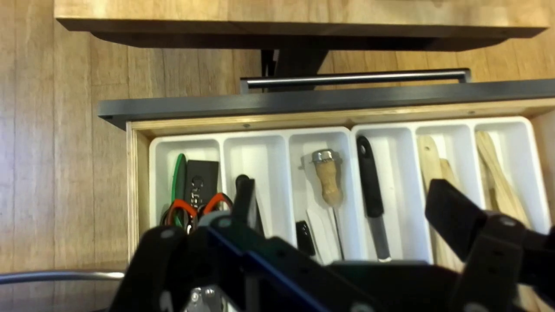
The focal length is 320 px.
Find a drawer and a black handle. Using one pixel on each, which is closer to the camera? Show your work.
Drawer: at (153, 118), depth: about 43.3 cm
Black handle: at (367, 164), depth: about 48.3 cm
Comparison: 43.3 < 48.3
Closer to the camera: drawer
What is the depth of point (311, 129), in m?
0.477
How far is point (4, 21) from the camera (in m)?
1.235
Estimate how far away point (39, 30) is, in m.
1.242
